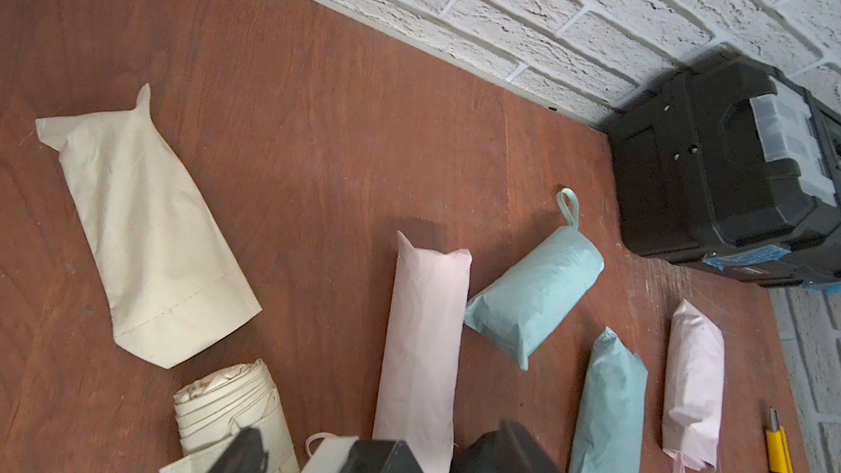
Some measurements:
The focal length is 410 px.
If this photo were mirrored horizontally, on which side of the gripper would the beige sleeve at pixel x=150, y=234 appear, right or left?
right

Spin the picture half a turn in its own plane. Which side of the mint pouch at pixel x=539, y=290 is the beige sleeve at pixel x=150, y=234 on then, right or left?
right

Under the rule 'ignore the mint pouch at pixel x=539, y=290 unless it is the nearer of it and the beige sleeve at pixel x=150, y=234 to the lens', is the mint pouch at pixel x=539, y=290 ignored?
yes

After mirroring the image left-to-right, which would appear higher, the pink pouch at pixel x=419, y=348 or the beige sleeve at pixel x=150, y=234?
the beige sleeve

